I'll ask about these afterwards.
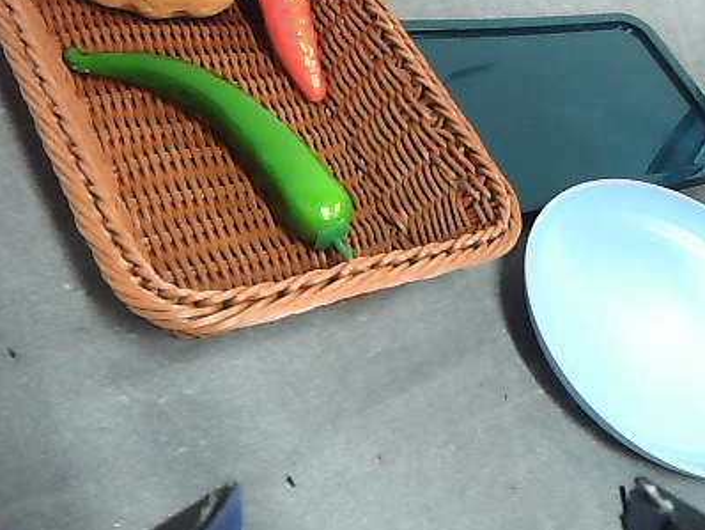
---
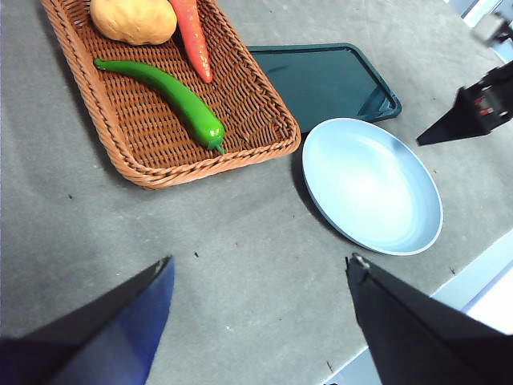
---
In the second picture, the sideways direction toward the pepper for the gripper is left.
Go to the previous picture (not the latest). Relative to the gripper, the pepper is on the left.
